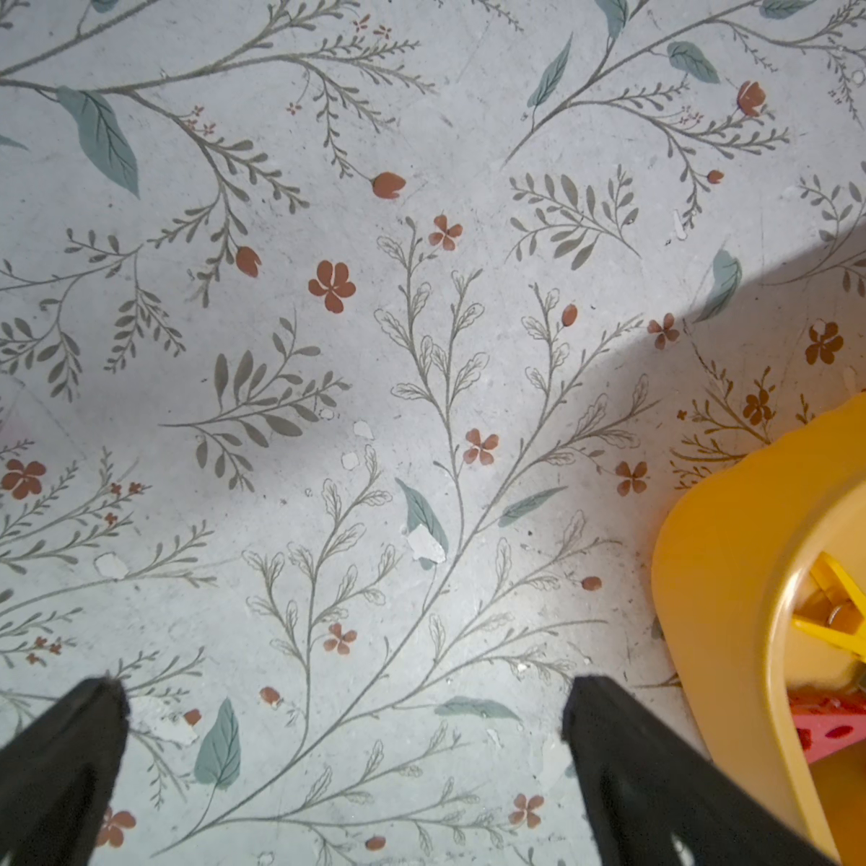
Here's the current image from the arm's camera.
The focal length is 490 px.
With respect to the fingers, the yellow clothespin at <837, 618> is located on the right.
As far as I can tell, the yellow clothespin at <837, 618> is 183 millimeters from the camera.
